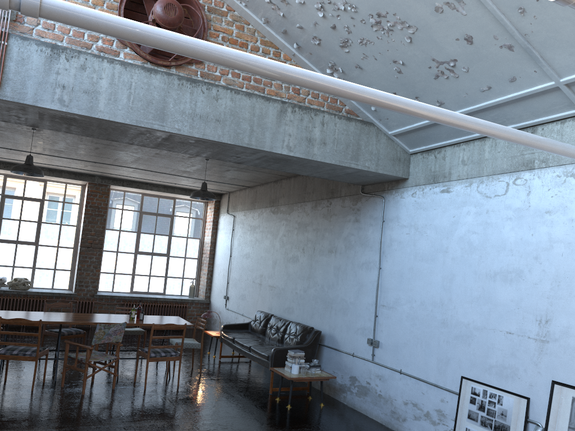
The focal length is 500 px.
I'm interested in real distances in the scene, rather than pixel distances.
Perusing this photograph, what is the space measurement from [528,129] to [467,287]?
6.18 feet

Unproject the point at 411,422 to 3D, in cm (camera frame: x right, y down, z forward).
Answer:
(159, 265, 637)

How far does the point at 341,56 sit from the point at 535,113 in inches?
87.0

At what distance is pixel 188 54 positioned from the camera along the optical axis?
2.40 m

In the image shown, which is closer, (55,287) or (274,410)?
(274,410)

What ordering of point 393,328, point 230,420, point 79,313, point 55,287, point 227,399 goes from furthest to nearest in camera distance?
point 55,287
point 79,313
point 227,399
point 393,328
point 230,420

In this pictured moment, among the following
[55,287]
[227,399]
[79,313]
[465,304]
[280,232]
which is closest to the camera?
[465,304]

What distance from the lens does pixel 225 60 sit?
2467 millimetres

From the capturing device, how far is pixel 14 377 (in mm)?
7542

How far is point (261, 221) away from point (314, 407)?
16.6 feet

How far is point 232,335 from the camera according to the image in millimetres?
9709

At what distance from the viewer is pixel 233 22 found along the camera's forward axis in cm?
605

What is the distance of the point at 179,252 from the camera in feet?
48.2

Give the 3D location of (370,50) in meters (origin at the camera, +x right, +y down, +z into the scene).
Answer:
(0.92, -1.83, 5.53)

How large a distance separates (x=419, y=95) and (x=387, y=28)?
1.03 metres

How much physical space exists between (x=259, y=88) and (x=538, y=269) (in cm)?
374

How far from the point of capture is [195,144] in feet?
19.9

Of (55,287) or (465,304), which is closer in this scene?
(465,304)

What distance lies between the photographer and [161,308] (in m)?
13.4

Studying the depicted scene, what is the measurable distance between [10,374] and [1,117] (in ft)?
14.1

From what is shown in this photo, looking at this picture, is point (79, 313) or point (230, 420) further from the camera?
point (79, 313)

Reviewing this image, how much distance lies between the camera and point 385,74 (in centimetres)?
577

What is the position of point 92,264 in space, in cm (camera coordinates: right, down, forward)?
(-504, 126, 1291)
